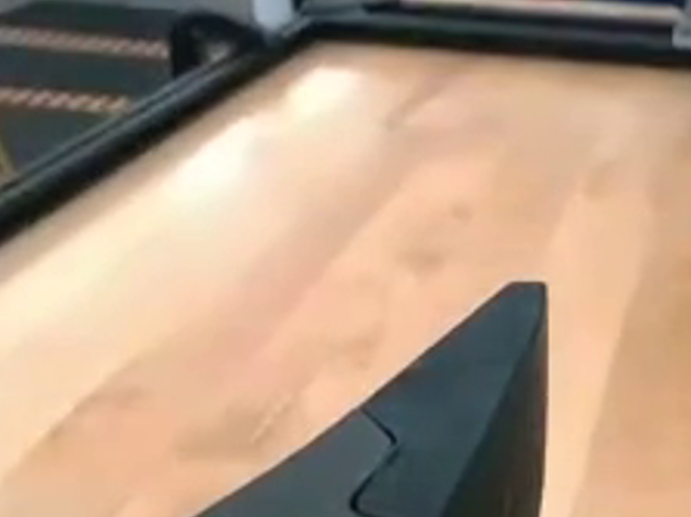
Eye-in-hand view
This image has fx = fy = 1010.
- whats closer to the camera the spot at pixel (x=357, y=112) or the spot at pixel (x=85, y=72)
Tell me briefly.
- The spot at pixel (x=357, y=112), by the look of it.
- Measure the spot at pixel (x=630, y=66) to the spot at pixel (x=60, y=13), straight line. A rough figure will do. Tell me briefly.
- I get 3923 mm.
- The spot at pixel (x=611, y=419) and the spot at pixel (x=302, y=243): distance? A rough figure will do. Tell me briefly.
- Close to 199 mm.
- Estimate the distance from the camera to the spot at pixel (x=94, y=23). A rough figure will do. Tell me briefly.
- I'd estimate 4156 mm.
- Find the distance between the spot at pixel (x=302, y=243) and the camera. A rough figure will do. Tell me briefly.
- Around 511 mm.
